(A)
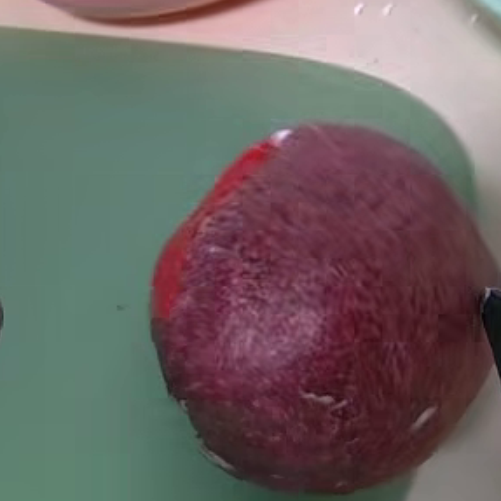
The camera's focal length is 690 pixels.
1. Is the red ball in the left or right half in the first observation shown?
right
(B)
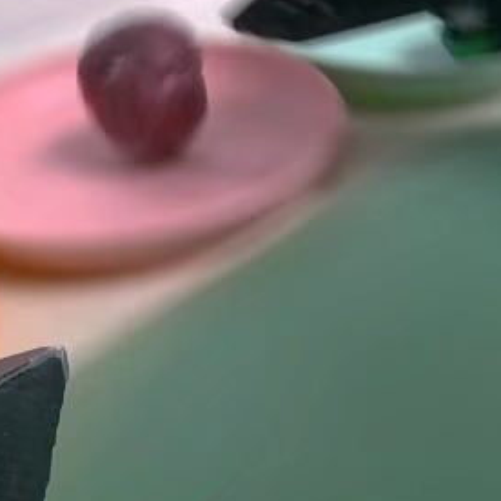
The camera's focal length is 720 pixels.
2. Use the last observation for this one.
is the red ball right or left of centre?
left
